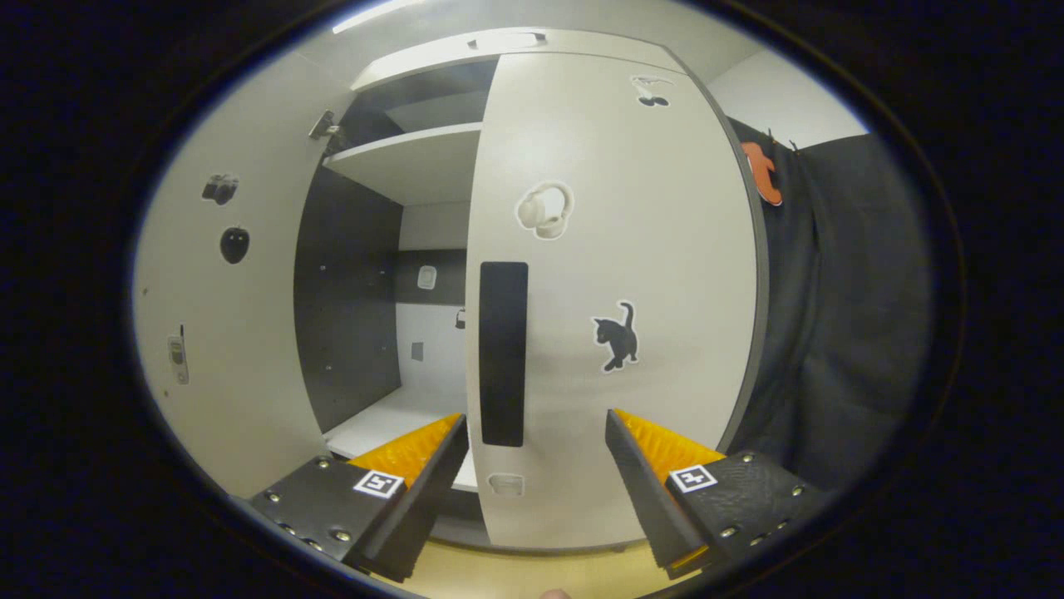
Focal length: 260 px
Measured across, the black handle at (504, 275) comes to 2.9cm.
Relative to the camera, the black handle at (504, 275) sits at a depth of 15.3cm.
